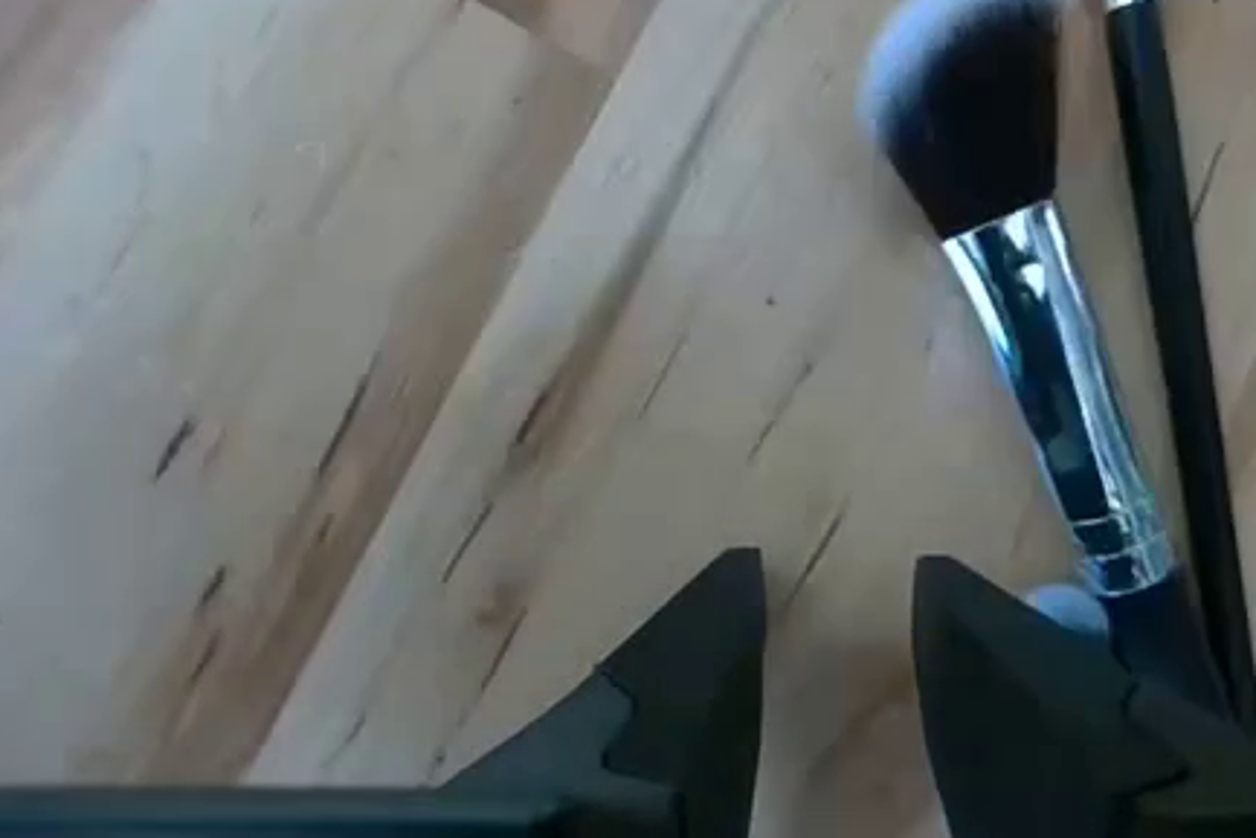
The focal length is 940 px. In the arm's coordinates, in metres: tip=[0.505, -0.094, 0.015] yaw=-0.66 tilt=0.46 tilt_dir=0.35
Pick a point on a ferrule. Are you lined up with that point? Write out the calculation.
Ferrule: at (1106, 537)
Where the gripper would land: (853, 606)
Offset right in the picture ≈ 0.022 m
Offset up in the picture ≈ 0.009 m
Picture right, in the arm's axes = (cos(yaw), sin(yaw)) = (cos(-0.66), sin(-0.66)) = (0.790, -0.613)
Picture up, in the arm's axes = (-sin(yaw), cos(yaw)) = (0.613, 0.790)
Move = offset right * picture right + offset up * picture up = 0.022 * (0.790, -0.613) + 0.009 * (0.613, 0.790) = (0.023, -0.006) m
Target = tip + move = (0.505, -0.094) + (0.023, -0.006) = (0.528, -0.100) m
Length of the move = sqrt(0.023^2 + (-0.006)^2) = 0.024 m
Lined up (within 0.02 m)? 0.024 >= 0.02, so no
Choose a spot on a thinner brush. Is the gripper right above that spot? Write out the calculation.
Thinner brush: at (1167, 346)
Where the gripper would land: (853, 606)
Offset right in the picture ≈ 0.029 m
Offset up in the picture ≈ 0.029 m
Picture right, in the arm's axes = (cos(yaw), sin(yaw)) = (cos(-0.66), sin(-0.66)) = (0.790, -0.613)
Picture up, in the arm's axes = (-sin(yaw), cos(yaw)) = (0.613, 0.790)
Move = offset right * picture right + offset up * picture up = 0.029 * (0.790, -0.613) + 0.029 * (0.613, 0.790) = (0.041, 0.005) m
Target = tip + move = (0.505, -0.094) + (0.041, 0.005) = (0.546, -0.089) m
Length of the move = sqrt(0.041^2 + 0.005^2) = 0.041 m
Lined up (within 0.02 m)? 0.041 >= 0.02, so no
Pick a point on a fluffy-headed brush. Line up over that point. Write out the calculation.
Fluffy-headed brush: at (1010, 230)
Where the gripper would land: (853, 606)
Offset right in the picture ≈ 0.011 m
Offset up in the picture ≈ 0.040 m
Picture right, in the arm's axes = (cos(yaw), sin(yaw)) = (cos(-0.66), sin(-0.66)) = (0.790, -0.613)
Picture up, in the arm's axes = (-sin(yaw), cos(yaw)) = (0.613, 0.790)
Move = offset right * picture right + offset up * picture up = 0.011 * (0.790, -0.613) + 0.040 * (0.613, 0.790) = (0.033, 0.025) m
Target = tip + move = (0.505, -0.094) + (0.033, 0.025) = (0.538, -0.069) m
Length of the move = sqrt(0.033^2 + 0.025^2) = 0.041 m
Lined up before moving (within 0.02 m)? 0.041 >= 0.02, so no
